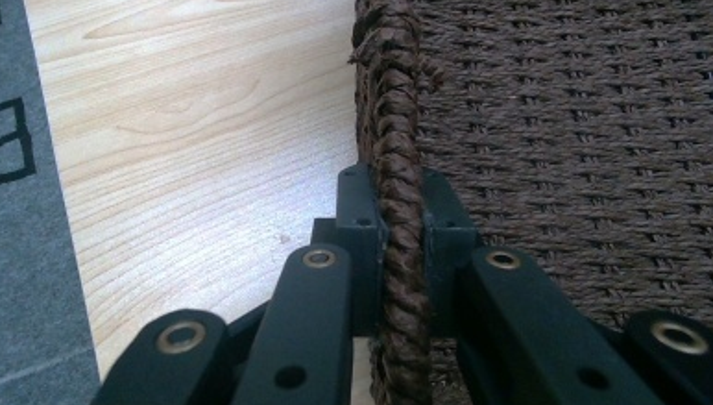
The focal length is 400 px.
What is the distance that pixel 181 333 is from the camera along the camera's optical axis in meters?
0.061

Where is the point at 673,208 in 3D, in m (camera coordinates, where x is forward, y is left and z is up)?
(0.185, -0.149, -0.003)

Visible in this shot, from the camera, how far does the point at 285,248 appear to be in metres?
0.189

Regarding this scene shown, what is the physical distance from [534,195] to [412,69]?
4.48 inches

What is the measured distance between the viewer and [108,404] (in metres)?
0.049

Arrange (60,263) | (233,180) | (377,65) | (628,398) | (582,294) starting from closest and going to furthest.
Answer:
(628,398), (377,65), (582,294), (233,180), (60,263)

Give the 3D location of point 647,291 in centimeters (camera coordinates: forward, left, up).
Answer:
(17.3, -12.8, -3.9)

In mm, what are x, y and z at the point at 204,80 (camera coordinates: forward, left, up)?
(216, 82, 65)

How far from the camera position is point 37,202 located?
84.0 centimetres

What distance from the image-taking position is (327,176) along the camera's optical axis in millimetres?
200

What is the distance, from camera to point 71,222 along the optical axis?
0.193m

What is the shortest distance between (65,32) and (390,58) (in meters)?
0.218

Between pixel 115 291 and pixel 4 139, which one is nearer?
pixel 115 291

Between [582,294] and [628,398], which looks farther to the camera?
[582,294]

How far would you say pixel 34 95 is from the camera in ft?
2.986

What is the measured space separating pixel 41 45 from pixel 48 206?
2.552 ft

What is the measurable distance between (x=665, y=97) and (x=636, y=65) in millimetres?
22

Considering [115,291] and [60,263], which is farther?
[60,263]

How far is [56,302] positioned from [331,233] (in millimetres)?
922

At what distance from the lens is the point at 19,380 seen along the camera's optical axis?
2.452 feet

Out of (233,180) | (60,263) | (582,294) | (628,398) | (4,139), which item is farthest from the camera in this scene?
(4,139)

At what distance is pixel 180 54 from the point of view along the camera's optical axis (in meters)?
0.220

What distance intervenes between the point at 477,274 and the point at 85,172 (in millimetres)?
203
